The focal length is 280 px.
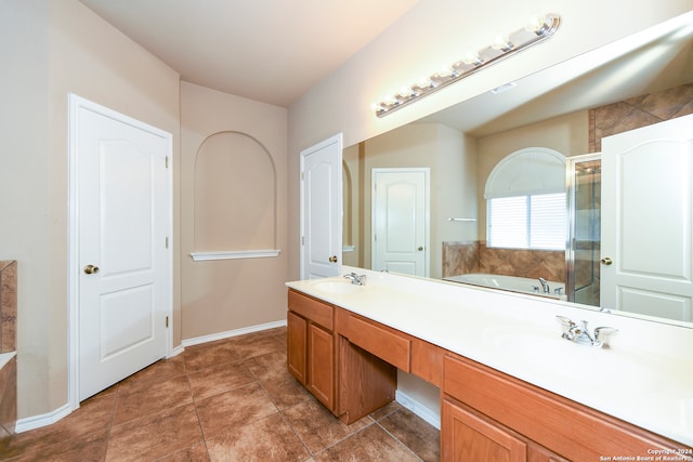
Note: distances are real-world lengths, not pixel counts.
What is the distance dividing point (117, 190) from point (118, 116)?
575 mm

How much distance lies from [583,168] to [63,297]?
300 cm

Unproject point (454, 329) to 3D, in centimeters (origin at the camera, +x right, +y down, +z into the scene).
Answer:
(45, 41, 119)

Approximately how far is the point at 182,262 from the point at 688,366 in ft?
11.2

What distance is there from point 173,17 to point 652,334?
10.4ft

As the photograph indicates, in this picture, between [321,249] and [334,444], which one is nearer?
[334,444]

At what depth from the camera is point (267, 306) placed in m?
3.48

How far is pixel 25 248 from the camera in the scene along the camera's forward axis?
1.72m

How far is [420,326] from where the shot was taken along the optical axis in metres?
1.23

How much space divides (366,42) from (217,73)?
1.48m

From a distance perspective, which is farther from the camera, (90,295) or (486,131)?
(90,295)

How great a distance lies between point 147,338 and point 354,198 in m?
2.18

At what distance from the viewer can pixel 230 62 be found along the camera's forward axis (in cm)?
255

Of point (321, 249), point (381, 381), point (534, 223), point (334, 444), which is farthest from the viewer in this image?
point (321, 249)

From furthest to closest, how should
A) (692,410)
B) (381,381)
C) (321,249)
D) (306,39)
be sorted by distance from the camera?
(321,249)
(306,39)
(381,381)
(692,410)

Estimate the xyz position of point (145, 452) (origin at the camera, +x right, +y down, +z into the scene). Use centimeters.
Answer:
(-108, 120, 152)

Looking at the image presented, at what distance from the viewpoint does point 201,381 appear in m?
2.25

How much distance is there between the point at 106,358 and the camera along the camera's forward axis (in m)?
2.12

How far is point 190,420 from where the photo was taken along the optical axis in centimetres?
179

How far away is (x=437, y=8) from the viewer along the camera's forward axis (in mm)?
1717

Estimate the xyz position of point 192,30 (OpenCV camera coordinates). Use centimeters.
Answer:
(-118, -153, 215)

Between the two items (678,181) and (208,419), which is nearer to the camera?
(678,181)

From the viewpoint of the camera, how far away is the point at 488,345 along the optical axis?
102cm
